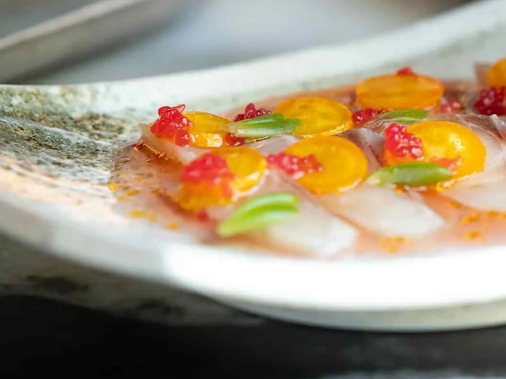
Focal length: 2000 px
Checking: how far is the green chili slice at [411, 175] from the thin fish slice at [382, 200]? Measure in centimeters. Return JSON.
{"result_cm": 1.2}

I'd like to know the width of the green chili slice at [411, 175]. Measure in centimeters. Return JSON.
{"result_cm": 0.5}

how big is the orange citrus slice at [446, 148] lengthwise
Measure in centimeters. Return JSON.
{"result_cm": 2.4}

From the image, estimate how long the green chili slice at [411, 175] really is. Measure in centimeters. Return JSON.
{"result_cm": 1.9}

